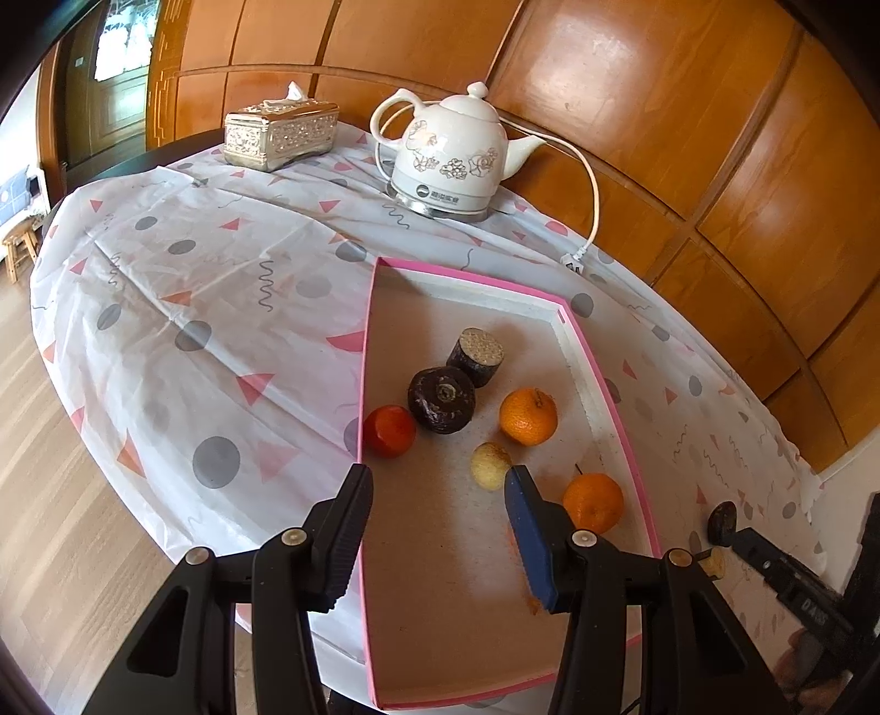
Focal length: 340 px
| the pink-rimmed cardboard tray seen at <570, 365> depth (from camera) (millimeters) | 290 |
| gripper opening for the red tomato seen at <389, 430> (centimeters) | 2.6 |
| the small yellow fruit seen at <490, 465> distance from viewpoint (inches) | 7.2 |
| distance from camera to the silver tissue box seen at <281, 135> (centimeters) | 35.5 |
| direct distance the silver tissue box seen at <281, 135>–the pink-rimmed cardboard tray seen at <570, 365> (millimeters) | 494 |
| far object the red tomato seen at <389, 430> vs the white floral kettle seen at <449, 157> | white floral kettle |
